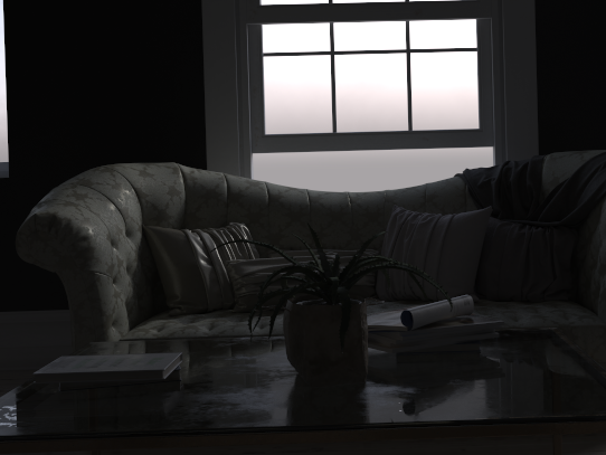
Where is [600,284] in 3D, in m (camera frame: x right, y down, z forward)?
(1.27, 0.24, 4.14)

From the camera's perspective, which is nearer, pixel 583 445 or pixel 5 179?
pixel 583 445

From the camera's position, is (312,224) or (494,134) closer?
(312,224)

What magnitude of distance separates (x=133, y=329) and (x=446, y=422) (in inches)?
101

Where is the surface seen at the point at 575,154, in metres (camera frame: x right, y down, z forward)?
(1.33, -0.35, 4.73)

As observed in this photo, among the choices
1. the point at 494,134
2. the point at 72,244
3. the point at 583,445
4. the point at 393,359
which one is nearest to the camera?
the point at 393,359

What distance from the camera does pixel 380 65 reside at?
5549mm

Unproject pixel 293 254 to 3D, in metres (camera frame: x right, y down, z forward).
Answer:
(-0.04, 0.13, 4.85)

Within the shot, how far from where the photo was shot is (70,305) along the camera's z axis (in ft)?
13.4

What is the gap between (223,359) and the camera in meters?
2.76

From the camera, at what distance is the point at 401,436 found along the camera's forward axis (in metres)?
1.99

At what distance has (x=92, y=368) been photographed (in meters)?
2.43

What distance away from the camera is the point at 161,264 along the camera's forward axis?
461 centimetres

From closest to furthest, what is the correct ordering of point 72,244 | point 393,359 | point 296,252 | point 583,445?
point 393,359 → point 583,445 → point 72,244 → point 296,252

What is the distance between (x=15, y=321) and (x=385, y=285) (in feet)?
7.53

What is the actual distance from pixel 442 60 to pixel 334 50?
609 mm

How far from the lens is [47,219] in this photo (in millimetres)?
4064

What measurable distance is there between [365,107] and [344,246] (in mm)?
1011

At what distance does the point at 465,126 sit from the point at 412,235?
1146 millimetres

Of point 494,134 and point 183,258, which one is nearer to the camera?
point 183,258

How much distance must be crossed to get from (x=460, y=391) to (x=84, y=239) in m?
2.26

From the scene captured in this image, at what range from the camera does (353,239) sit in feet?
16.2

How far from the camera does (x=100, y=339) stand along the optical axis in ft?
13.4
